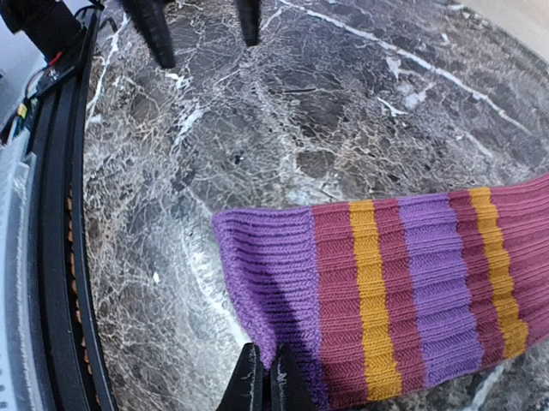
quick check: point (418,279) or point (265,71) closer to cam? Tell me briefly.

Point (418,279) is closer to the camera.

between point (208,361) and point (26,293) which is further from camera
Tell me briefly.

Point (26,293), I'd say.

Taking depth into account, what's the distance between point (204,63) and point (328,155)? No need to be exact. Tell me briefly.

Estimated: 12 cm.

